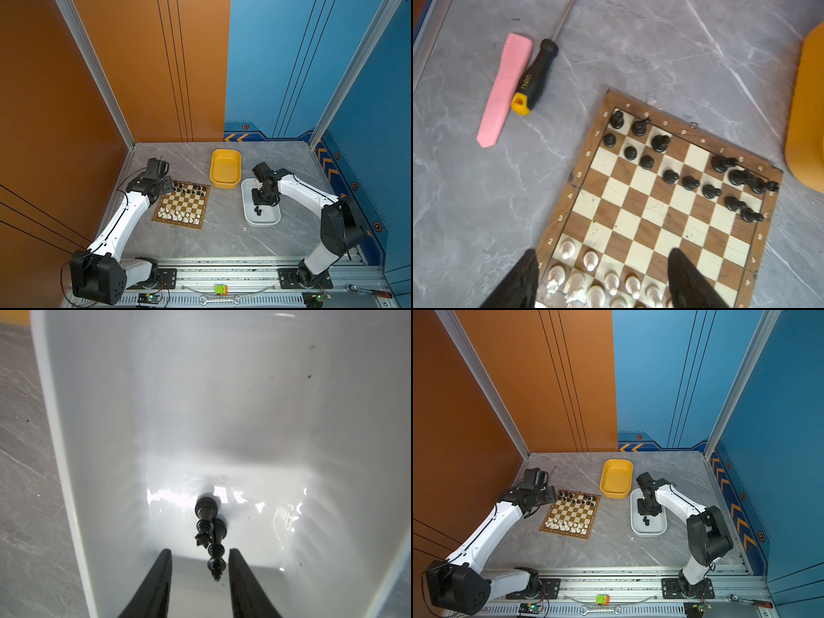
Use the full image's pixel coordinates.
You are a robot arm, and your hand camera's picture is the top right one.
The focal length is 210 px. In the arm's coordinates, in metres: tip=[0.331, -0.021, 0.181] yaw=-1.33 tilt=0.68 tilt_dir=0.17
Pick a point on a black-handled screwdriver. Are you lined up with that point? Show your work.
Black-handled screwdriver: pixel (538, 75)
Spot straight below the gripper: (595, 218)
Offset right in the picture ≈ -0.070 m
Offset up in the picture ≈ 0.158 m
Picture right, in the arm's axes = (cos(yaw), sin(yaw)) = (cos(-1.33), sin(-1.33)) = (0.238, -0.971)
Picture up, in the arm's axes = (-sin(yaw), cos(yaw)) = (0.971, 0.238)
Move = offset right × picture right + offset up × picture up = -0.070 × (0.238, -0.971) + 0.158 × (0.971, 0.238) = (0.137, 0.106) m
Goal = tip + move = (0.331, -0.021) + (0.137, 0.106) = (0.468, 0.085) m
Length of the move = √(0.137² + 0.106²) = 0.173 m
Lined up (within 0.02 m)? 0.173 ≥ 0.02, so no
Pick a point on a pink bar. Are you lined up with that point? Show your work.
Pink bar: pixel (506, 89)
Spot straight below the gripper: (595, 218)
Offset right in the picture ≈ -0.112 m
Offset up in the picture ≈ 0.146 m
Picture right, in the arm's axes = (cos(yaw), sin(yaw)) = (cos(-1.33), sin(-1.33)) = (0.238, -0.971)
Picture up, in the arm's axes = (-sin(yaw), cos(yaw)) = (0.971, 0.238)
Move = offset right × picture right + offset up × picture up = -0.112 × (0.238, -0.971) + 0.146 × (0.971, 0.238) = (0.115, 0.143) m
Goal = tip + move = (0.331, -0.021) + (0.115, 0.143) = (0.446, 0.122) m
Length of the move = √(0.115² + 0.143²) = 0.184 m
Lined up (within 0.02 m)? 0.184 ≥ 0.02, so no
